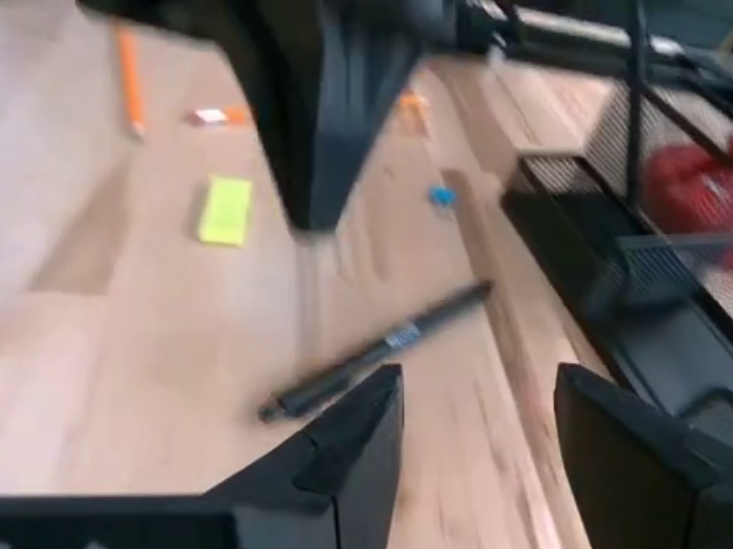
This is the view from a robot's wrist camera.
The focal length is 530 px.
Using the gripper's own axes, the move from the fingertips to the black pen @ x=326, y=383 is 6 cm to the left, 6 cm down and 10 cm forward.
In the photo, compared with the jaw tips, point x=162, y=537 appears lower.
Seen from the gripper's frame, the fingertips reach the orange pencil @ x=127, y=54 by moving 23 cm to the left, 8 cm up and 31 cm forward.
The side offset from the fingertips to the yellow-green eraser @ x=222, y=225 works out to 12 cm to the left.
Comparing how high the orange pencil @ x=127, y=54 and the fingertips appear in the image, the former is higher.
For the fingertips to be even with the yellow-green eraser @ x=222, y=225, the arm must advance 18 cm.
